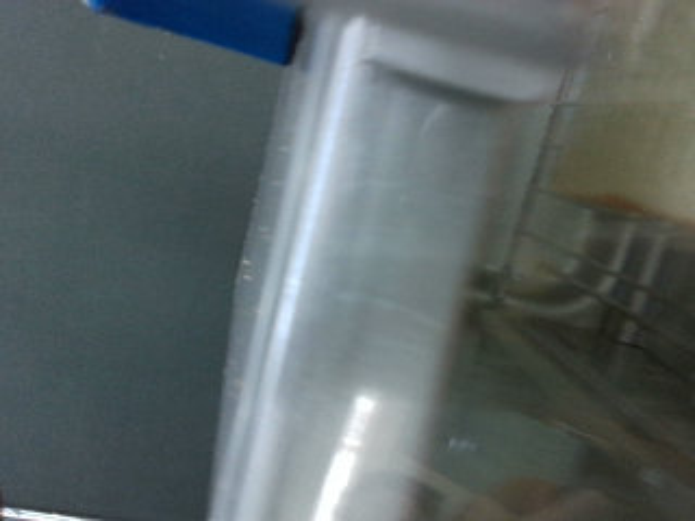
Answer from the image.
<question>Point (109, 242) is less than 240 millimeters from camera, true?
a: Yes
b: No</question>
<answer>b: No</answer>
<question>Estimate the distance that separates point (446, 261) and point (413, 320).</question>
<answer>9 millimeters</answer>
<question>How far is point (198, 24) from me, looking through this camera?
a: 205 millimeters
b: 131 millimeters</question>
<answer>b: 131 millimeters</answer>
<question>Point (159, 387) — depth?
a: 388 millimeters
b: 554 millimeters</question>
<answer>b: 554 millimeters</answer>
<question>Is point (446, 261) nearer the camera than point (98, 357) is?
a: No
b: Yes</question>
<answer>b: Yes</answer>
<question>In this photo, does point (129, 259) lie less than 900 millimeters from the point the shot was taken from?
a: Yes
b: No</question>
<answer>a: Yes</answer>
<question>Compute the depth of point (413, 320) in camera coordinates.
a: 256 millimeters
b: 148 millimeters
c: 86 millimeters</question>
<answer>c: 86 millimeters</answer>
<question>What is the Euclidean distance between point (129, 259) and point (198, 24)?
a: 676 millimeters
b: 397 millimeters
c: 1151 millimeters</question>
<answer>b: 397 millimeters</answer>
